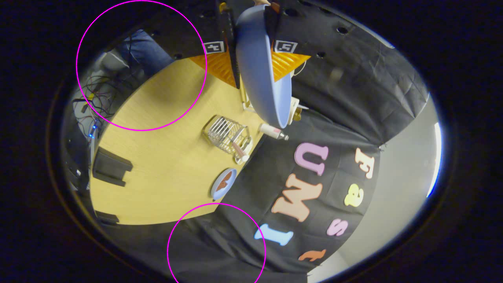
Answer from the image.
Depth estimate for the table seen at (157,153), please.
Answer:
Roughly 23.3 cm from the viewpoint.
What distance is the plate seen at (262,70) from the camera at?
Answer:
That's 7.4 cm.
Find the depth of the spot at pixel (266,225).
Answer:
I'd say 72.5 cm.
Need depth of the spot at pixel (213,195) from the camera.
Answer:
The spot at pixel (213,195) sits about 56.6 cm away.
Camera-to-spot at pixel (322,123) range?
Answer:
Maybe 111.6 cm.
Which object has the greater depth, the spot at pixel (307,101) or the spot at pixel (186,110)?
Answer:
The more distant is the spot at pixel (307,101).
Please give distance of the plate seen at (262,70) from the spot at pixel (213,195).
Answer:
approx 65.1 cm
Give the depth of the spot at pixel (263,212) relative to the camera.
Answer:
79.3 cm.
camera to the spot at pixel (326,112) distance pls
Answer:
105.2 cm, roughly.
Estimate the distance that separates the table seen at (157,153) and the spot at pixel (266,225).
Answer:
Straight line: 92.8 cm.
